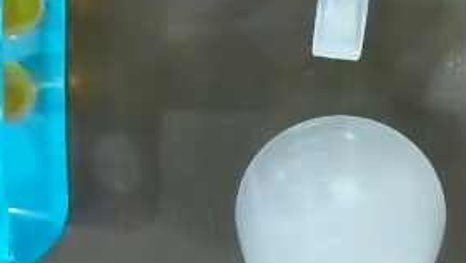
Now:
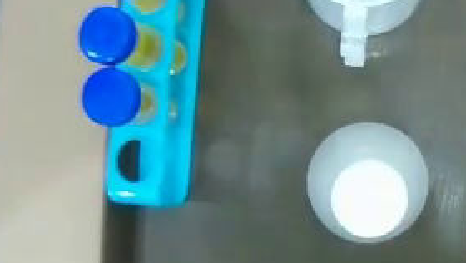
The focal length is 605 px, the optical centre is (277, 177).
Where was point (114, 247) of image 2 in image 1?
out of view
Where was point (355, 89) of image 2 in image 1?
hidden
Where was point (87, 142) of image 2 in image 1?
out of view
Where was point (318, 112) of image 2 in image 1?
[271, 89]
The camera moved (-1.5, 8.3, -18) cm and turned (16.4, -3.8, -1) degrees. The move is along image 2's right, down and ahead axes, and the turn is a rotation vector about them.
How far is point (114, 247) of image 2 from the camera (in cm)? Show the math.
Same point in image 1: out of view, so can't triangulate
Depth by eye ≈ 44.0 cm
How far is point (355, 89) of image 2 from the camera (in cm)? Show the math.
Same point in image 1: hidden, so can't triangulate
Depth by eye ≈ 42.9 cm
